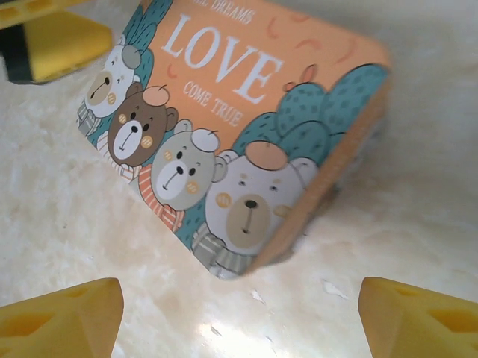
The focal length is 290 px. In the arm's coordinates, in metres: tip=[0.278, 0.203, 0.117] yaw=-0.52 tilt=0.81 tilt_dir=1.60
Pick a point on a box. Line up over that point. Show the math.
Box: at (233, 111)
Where the gripper would land: (323, 269)
Offset right in the image ~ -0.022 m
Offset up in the image ~ 0.082 m
Image right, in the arm's axes = (cos(yaw), sin(yaw)) = (cos(-0.52), sin(-0.52)) = (0.868, -0.497)
Image up, in the arm's axes = (-sin(yaw), cos(yaw)) = (0.497, 0.868)
Move = offset right * image right + offset up * image up = -0.022 * (0.868, -0.497) + 0.082 * (0.497, 0.868) = (0.022, 0.082) m
Goal = tip + move = (0.278, 0.203) + (0.022, 0.082) = (0.300, 0.285) m
Distance to move = sqrt(0.022**2 + 0.082**2) = 0.085 m
Lined up before the move (within 0.02 m)? 0.085 >= 0.02, so no
